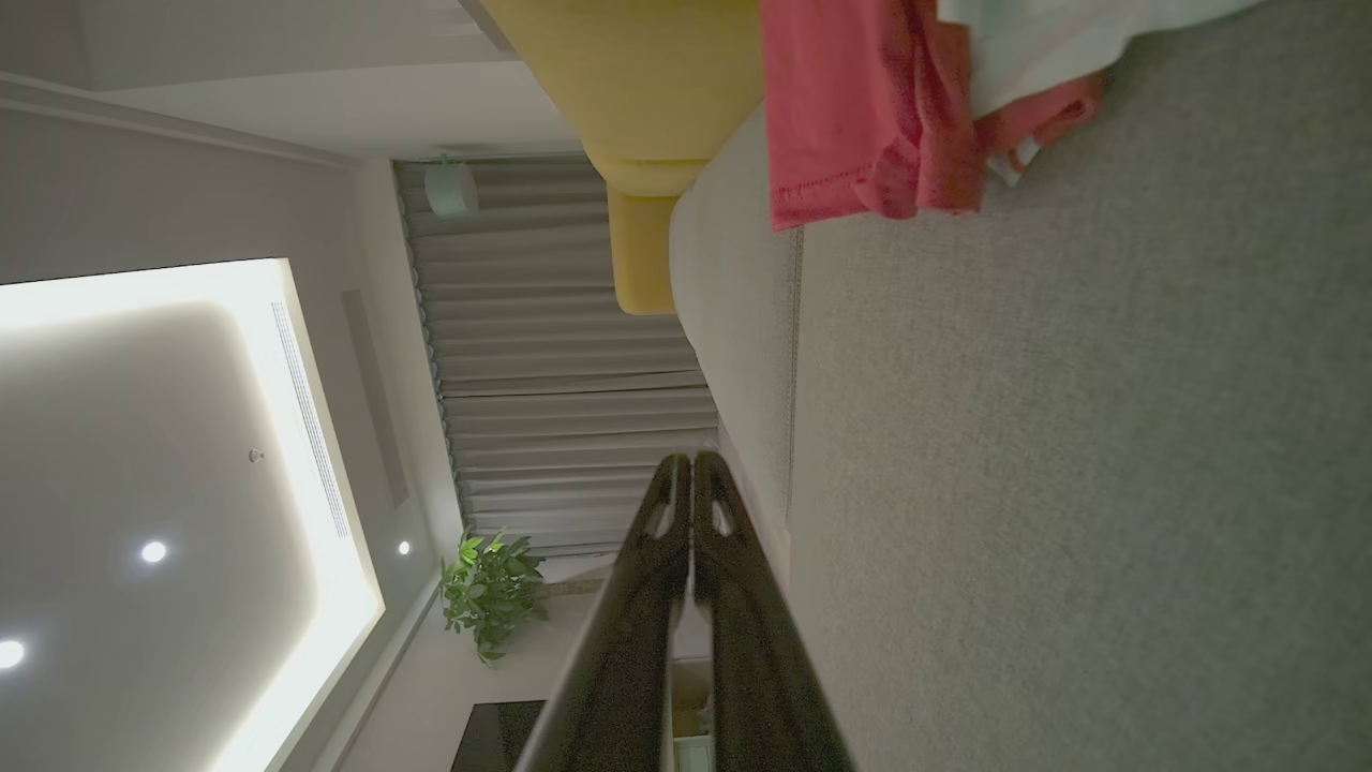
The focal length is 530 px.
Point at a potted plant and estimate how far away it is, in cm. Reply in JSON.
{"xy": [488, 582], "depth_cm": 331.5}
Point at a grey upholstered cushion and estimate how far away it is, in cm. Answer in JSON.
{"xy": [1084, 496], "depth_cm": 13.3}
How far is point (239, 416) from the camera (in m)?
2.522
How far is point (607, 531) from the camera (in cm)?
421.8
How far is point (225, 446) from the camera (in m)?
2.433
